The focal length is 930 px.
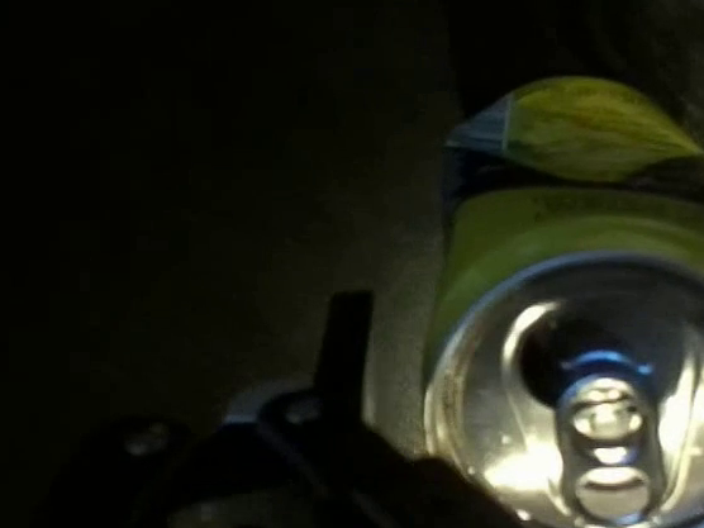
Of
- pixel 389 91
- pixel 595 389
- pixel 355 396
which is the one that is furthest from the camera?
pixel 389 91

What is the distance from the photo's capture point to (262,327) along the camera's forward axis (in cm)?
30.3

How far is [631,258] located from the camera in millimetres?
150

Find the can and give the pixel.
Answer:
(603, 222)

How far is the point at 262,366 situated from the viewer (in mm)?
308

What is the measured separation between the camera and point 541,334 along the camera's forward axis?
15.3cm

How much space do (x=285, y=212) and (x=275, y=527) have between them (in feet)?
0.574

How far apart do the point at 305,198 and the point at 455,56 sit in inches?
2.47

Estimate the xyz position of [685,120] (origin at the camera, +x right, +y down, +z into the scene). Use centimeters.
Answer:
(9.4, -4.0, 25.5)

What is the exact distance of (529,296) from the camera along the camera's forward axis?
153 millimetres

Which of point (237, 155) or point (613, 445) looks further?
point (237, 155)

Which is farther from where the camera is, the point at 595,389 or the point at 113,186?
the point at 113,186

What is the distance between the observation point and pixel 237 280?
11.72 inches

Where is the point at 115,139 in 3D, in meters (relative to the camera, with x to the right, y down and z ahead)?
(-0.071, -0.038, 0.285)

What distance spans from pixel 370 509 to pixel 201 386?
0.228 metres

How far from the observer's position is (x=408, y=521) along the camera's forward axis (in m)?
0.092

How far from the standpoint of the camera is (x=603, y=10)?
0.246 metres

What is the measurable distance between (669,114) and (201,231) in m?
0.144
